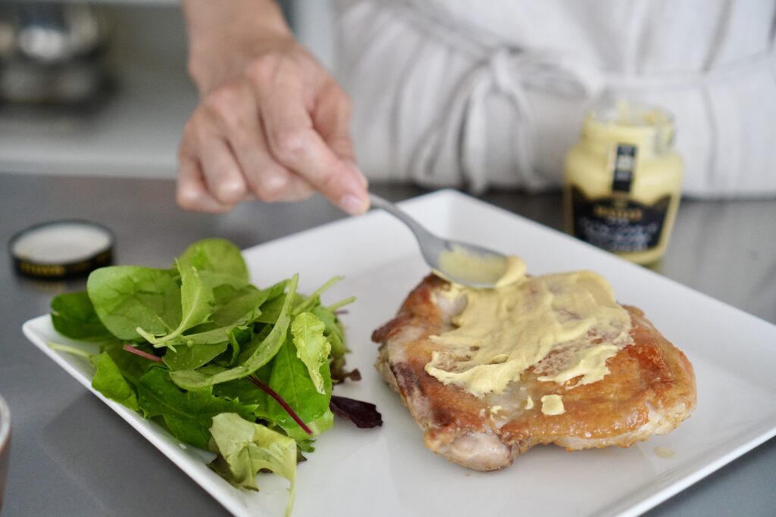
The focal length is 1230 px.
viewer distance to the jar lid:
28.1 in
pixel (x=499, y=297) camera range:
23.8 in
more distant: the mustard jar or pixel (x=649, y=421):
the mustard jar
